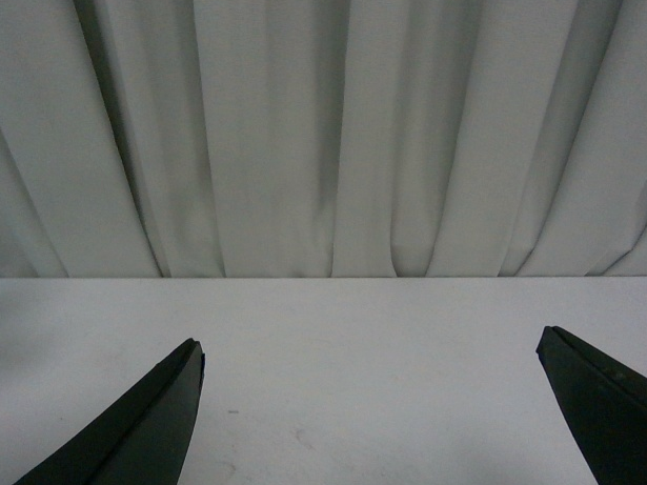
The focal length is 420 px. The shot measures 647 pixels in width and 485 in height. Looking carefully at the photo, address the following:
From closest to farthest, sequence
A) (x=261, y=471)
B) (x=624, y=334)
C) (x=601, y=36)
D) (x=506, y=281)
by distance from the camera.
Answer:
(x=261, y=471) < (x=601, y=36) < (x=624, y=334) < (x=506, y=281)

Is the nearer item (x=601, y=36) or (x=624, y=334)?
(x=601, y=36)

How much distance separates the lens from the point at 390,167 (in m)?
0.456

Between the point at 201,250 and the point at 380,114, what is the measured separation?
0.936 feet

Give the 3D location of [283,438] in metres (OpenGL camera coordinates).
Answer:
(-0.035, -0.169, -0.358)

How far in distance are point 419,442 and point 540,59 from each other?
14.06 inches

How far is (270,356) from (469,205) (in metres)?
0.276

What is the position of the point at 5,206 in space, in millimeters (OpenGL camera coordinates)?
(-384, 43, -499)

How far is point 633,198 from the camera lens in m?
0.466

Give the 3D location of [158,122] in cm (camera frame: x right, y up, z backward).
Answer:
(-17.2, 12.5, -43.5)

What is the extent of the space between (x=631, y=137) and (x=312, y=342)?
0.390 meters

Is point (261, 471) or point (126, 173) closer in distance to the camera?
point (261, 471)

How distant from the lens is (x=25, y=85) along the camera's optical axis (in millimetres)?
408

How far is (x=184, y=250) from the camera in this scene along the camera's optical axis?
1.775ft

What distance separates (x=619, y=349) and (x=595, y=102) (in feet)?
0.856

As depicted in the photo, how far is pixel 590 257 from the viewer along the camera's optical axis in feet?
1.741

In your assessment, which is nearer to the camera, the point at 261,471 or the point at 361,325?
the point at 261,471

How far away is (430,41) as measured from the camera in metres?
0.394

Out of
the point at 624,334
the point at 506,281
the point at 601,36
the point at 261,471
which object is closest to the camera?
the point at 261,471

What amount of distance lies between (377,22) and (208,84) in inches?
6.57

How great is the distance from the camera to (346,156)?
0.446m

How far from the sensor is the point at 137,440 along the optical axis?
2.88 inches

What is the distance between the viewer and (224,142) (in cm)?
43.9
